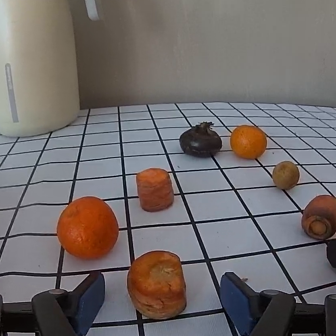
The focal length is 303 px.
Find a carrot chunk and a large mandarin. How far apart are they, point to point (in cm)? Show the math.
Carrot chunk: at (157, 284), depth ~ 14.6 cm
Large mandarin: at (87, 227), depth ~ 17.4 cm
Gap in the image plane ~ 4.9 cm
Depth gap = 17.4 - 14.6 = 2.8 cm
Distance = sqrt(gap in the image plane**2 + depth gap**2) = sqrt(4.9**2 + 2.8**2) = 5.6 cm
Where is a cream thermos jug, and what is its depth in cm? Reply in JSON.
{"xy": [29, 48], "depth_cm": 31.5}
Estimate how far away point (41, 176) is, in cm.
28.6
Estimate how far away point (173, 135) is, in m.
0.372
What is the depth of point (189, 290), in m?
0.171
